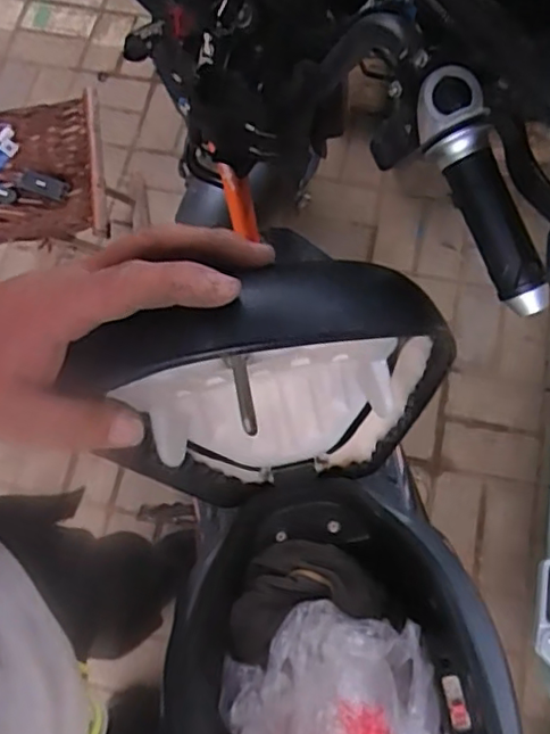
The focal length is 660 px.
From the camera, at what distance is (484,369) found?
1.298m

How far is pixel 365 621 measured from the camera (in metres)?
0.601

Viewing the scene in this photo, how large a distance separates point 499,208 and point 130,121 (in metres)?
1.360

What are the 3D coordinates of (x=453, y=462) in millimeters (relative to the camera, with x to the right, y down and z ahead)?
(347, 182, 1250)

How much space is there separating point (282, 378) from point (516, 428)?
75.4 centimetres

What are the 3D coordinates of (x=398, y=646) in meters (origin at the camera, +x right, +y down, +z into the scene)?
(0.111, 0.245, 0.583)

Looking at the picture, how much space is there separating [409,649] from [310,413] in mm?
234

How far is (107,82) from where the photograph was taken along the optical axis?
1.609 m

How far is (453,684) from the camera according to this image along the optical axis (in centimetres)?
55.2

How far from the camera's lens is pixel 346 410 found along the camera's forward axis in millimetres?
652

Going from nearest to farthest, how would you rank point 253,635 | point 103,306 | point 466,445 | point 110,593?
1. point 103,306
2. point 253,635
3. point 110,593
4. point 466,445

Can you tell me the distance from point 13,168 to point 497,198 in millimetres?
1026

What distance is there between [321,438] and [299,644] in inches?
7.63

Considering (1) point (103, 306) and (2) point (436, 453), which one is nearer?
(1) point (103, 306)

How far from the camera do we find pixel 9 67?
5.539 ft

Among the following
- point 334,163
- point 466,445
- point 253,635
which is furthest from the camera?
point 334,163

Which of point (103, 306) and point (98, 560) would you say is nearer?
point (103, 306)

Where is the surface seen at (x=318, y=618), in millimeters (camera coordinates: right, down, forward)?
(43, 233, 622)

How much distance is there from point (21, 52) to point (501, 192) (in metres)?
1.637

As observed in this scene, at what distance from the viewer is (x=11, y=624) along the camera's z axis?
41.7 cm

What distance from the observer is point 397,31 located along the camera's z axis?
1.398ft

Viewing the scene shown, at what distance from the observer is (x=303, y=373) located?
64.9cm

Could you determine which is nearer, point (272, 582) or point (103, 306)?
point (103, 306)
